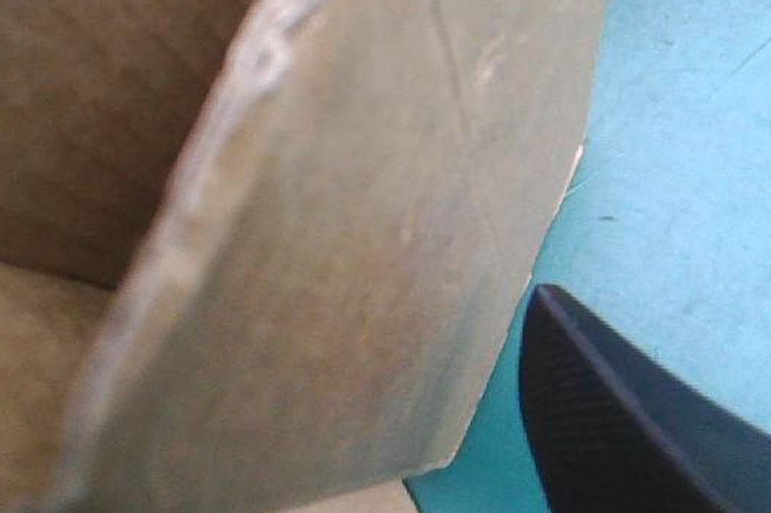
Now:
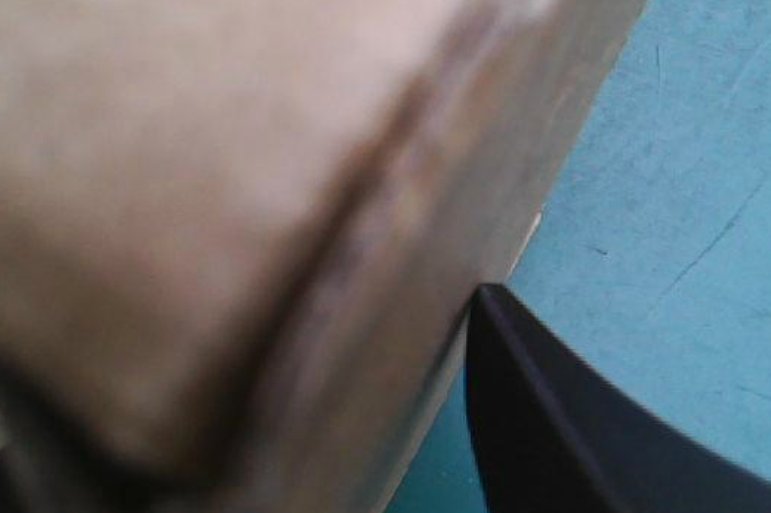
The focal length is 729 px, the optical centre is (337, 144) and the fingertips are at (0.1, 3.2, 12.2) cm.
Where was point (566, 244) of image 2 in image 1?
[633, 38]
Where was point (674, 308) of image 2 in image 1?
[739, 88]
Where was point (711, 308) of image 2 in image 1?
out of view
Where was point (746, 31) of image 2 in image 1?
out of view
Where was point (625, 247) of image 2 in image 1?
[692, 36]
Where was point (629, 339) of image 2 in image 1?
[692, 119]
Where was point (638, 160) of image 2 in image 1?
out of view
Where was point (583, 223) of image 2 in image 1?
[652, 18]
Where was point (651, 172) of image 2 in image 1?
out of view
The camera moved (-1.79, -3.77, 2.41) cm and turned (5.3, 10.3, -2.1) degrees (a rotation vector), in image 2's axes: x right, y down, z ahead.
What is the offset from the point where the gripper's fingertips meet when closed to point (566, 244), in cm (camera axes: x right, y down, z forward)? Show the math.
In image 1: (633, 38)
Lens distortion: small
Corrected for the turn = (633, 38) rotated by (-5.3, -10.3, 2.1) degrees = (490, 118)
Disparity in y = 118 - 244 = -126 px
Pixels from centre = 118 - 144 = -26 px
Depth = (focal length * move down - pixels from centre * move ahead) / disparity = (729 * (-3.77) - (-26) * 2.41) / (-126) = (-2748.33 - (-62.66)) / (-126) = -2685.67 / (-126) = 21.3 cm
Right of the camera = (x - centre x) * depth / focal length = (566 - 337) * 21.3 / 729 = 6.7 cm
Down from the camera = (y - centre y) * depth / focal length = (244 - 144) * 21.3 / 729 = 2.9 cm
From the fingertips = (right, down, depth) - fingertips = (6.7, 2.9, 21.3) - (0.1, 3.2, 12.2) = (6.6, -0.3, 9.1) cm
Between the fingers? no
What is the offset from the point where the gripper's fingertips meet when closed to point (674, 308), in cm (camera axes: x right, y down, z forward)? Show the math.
In image 1: (739, 88)
Lens distortion: small
Corrected for the turn = (739, 88) rotated by (-5.3, -10.3, 2.1) degrees = (582, 169)
Disparity in y = 169 - 308 = -139 px
Pixels from centre = 169 - 144 = 25 px
Depth = (focal length * move down - pixels from centre * move ahead) / disparity = (729 * (-3.77) - 25 * 2.41) / (-139) = (-2748.33 - 60.25) / (-139) = -2808.58 / (-139) = 20.2 cm
Right of the camera = (x - centre x) * depth / focal length = (674 - 337) * 20.2 / 729 = 9.3 cm
Down from the camera = (y - centre y) * depth / focal length = (308 - 144) * 20.2 / 729 = 4.5 cm
From the fingertips = (right, down, depth) - fingertips = (9.3, 4.5, 20.2) - (0.1, 3.2, 12.2) = (9.2, 1.3, 8.0) cm
Between the fingers? no
